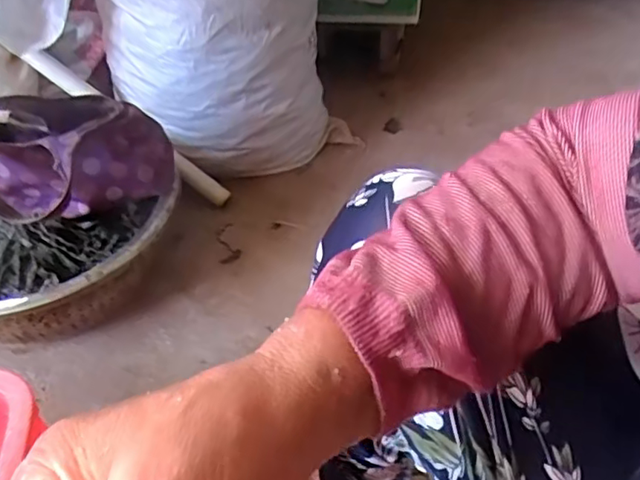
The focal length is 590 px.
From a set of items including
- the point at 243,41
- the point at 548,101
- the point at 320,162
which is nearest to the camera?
the point at 243,41

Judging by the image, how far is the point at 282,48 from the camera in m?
0.972

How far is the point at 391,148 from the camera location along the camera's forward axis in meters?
1.180

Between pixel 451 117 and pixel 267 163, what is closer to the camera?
pixel 267 163

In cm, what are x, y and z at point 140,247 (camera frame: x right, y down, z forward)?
(-23.5, 1.0, 76.3)

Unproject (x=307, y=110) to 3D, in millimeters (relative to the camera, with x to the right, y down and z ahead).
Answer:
(-24, -242, 1093)

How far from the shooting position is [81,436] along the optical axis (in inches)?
6.89

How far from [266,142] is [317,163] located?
14.9 cm

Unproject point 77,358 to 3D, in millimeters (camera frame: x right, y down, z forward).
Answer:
(-338, 165, 811)

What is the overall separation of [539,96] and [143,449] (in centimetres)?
129.9

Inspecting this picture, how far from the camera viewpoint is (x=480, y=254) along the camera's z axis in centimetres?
24.0

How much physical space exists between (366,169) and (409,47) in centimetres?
36.8

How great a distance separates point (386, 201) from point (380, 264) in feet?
0.374

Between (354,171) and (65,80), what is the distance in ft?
1.801

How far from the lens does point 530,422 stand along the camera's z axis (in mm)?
325

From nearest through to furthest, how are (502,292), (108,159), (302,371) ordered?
(302,371)
(502,292)
(108,159)

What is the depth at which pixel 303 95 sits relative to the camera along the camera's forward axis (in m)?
1.061

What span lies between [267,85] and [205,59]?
11.4cm

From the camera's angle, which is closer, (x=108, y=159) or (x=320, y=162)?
(x=108, y=159)

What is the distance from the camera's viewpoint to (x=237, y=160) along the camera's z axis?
3.468 ft

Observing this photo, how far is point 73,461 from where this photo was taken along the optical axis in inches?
6.77

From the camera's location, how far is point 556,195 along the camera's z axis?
0.255 meters
